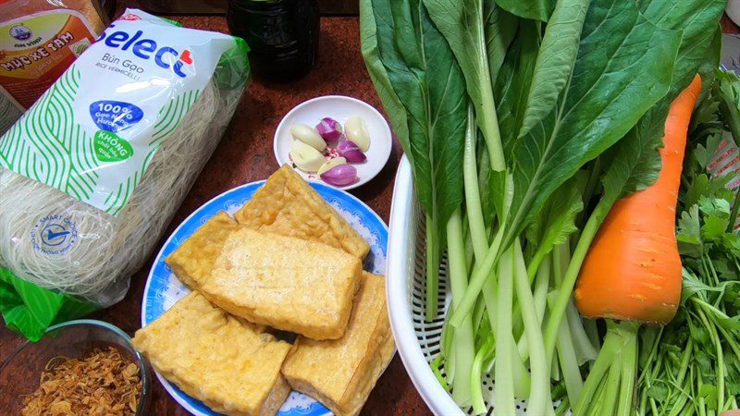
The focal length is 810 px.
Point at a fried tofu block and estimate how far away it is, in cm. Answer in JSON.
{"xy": [285, 283], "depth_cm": 57.7}
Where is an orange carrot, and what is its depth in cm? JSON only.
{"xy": [642, 239], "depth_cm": 50.0}
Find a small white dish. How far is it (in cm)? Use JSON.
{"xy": [340, 116], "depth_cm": 71.9}
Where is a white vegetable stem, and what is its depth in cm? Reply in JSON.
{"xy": [465, 328], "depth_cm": 50.6}
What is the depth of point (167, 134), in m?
0.633
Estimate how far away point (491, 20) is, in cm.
51.3
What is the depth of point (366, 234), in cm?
63.8
